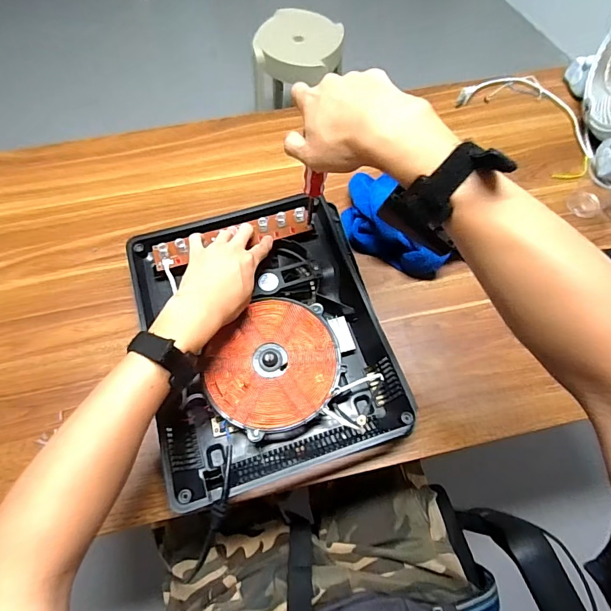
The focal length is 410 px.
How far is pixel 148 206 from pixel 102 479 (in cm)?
43.8

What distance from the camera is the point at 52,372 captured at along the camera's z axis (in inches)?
20.92

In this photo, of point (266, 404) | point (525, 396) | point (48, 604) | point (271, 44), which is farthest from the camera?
point (271, 44)

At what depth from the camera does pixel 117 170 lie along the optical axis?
664mm

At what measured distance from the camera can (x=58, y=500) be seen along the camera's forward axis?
29.5 centimetres

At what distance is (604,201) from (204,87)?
2.39 meters

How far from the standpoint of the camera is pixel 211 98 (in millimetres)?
2487

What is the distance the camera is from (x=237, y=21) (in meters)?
2.24

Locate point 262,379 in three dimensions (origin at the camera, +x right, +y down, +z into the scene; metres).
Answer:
(-0.048, 0.084, 0.468)

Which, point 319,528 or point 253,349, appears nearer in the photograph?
point 253,349

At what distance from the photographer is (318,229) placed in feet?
1.91

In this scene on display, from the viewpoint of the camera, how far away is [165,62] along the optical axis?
2376 millimetres

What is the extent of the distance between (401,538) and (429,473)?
1.141ft

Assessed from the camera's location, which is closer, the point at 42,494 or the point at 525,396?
the point at 42,494

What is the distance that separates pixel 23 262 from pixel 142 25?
2.25 meters

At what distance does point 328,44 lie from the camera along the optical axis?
126.5cm

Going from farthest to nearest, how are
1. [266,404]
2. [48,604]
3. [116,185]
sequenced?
[116,185] > [266,404] > [48,604]

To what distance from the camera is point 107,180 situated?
656mm

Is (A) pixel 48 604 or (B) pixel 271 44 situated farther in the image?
(B) pixel 271 44

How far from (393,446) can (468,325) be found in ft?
0.63

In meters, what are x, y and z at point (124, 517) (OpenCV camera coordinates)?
(-0.198, 0.232, 0.454)

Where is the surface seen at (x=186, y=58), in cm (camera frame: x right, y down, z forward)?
(-67.8, -140.8, 236.5)

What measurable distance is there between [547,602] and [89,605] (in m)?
0.83
